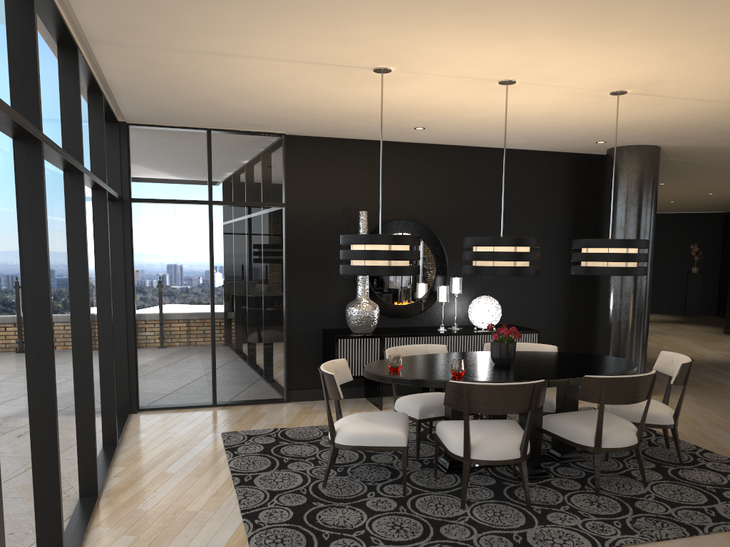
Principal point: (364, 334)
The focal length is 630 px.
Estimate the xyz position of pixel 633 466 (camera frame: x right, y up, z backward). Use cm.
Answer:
(198, -98, -465)

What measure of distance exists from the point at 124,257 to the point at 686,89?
15.9 ft

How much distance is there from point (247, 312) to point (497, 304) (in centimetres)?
259

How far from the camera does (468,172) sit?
6.88 metres

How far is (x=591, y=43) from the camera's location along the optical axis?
352 centimetres

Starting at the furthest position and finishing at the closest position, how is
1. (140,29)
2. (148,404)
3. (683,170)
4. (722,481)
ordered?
(683,170) > (148,404) > (722,481) > (140,29)

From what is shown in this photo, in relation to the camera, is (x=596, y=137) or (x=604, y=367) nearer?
(x=604, y=367)

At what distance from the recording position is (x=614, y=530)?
3559 millimetres

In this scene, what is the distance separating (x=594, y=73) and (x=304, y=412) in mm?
3862

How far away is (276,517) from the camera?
145 inches

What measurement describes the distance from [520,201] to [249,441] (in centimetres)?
409

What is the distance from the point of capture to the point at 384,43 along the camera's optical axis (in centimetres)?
355

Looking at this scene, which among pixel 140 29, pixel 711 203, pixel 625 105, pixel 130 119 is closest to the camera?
pixel 140 29

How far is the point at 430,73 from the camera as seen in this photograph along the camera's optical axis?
414 cm

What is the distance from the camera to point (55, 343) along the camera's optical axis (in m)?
3.07

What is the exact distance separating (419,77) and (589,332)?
174 inches

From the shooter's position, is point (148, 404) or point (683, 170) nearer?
point (148, 404)

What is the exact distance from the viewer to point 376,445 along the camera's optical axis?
13.2 feet

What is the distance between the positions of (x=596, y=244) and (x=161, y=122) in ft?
13.0

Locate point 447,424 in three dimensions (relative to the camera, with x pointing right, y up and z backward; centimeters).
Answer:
(55, -60, -418)

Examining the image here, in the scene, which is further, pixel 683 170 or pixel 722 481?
pixel 683 170

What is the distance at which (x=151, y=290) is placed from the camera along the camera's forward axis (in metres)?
6.10

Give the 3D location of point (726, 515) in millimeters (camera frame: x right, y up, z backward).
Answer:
(2165, -1089, -3773)
